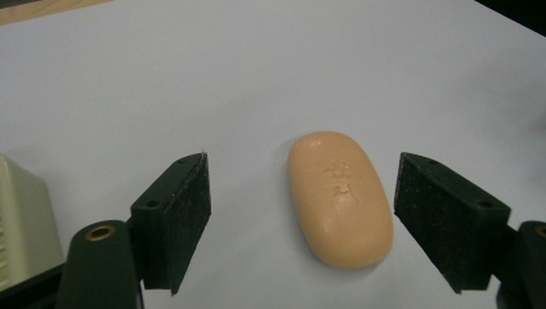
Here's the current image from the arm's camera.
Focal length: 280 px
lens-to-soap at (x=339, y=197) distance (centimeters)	16.4
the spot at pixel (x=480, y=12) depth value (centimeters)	35.1
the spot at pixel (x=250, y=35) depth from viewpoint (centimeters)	28.5
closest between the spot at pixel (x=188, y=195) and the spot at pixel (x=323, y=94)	spot at pixel (x=188, y=195)
